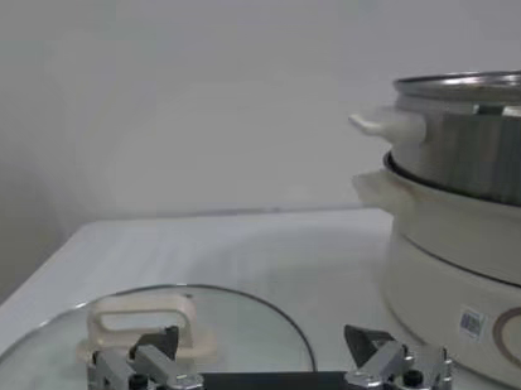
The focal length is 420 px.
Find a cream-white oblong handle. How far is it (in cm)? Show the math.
Pixel: (395, 125)
Opposite edges: (356, 126), (425, 126)
Size in the image = 425 - 356 = 69 px
Real size ≈ 5.2 cm
Distance from the camera = focal length * real size / size in the image = 420 * 5.2 / 69 = 31.7 cm
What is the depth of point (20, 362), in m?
0.371
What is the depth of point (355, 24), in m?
0.612
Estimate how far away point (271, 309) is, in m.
0.430
